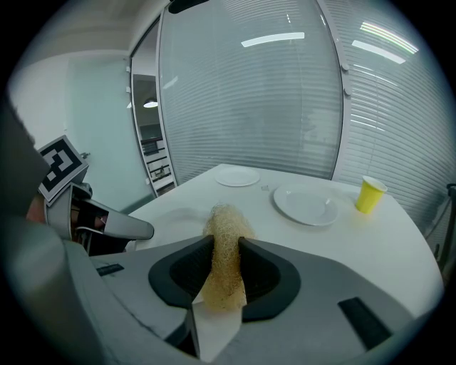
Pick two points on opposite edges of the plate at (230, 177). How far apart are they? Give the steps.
Real size ≈ 15.0 cm
Opposite edges: (216, 176), (259, 176)
Apparent size = 259 − 216 = 43 px
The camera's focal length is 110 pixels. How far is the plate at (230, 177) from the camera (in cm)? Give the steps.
Distance = focal length × real size ÷ apparent size = 110 × 15.0 ÷ 43 = 38.4 cm
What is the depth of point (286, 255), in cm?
6.1
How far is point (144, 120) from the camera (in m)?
2.357
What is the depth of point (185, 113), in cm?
58.2
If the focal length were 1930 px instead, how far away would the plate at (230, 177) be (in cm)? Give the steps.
Distance = focal length × real size ÷ apparent size = 1930 × 15.0 ÷ 43 = 673.3 cm
